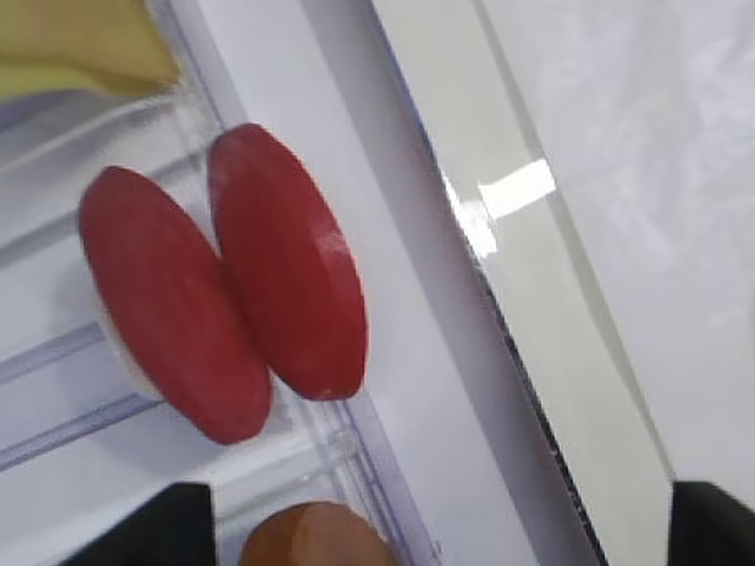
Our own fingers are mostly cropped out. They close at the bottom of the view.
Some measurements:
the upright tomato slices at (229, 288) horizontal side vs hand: left
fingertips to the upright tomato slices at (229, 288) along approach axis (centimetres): 15
